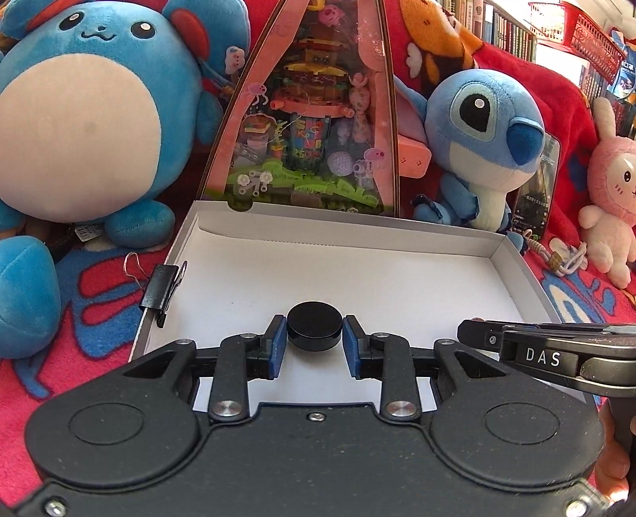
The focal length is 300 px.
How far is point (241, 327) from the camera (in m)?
0.179
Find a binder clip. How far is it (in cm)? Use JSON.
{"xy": [159, 286], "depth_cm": 14.9}
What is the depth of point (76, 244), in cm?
19.6
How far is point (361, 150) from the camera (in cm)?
22.3
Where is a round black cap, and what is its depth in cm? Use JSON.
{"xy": [314, 325], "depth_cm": 16.6}
